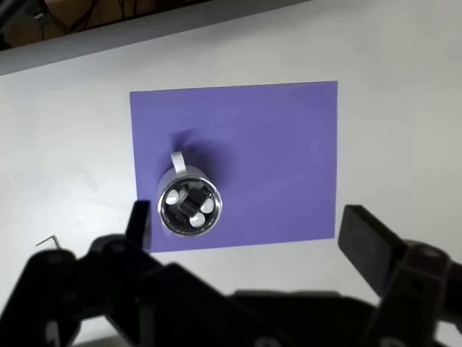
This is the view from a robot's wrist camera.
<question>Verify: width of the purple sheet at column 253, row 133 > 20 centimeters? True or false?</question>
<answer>True</answer>
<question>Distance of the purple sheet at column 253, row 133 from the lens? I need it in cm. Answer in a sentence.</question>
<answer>It's 55.8 centimeters away.</answer>
